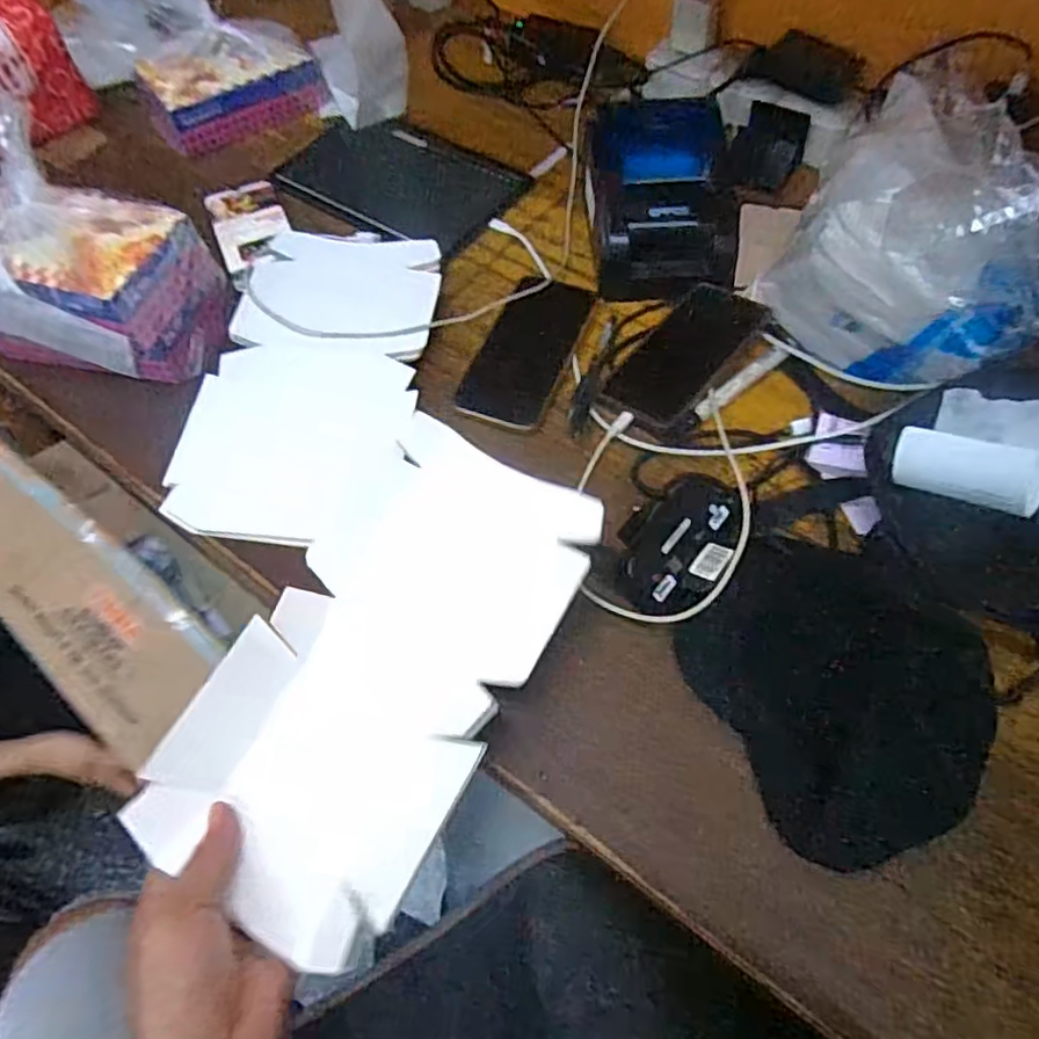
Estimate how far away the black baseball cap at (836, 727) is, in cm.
46.5
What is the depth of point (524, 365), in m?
0.635
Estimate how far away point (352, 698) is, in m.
0.427
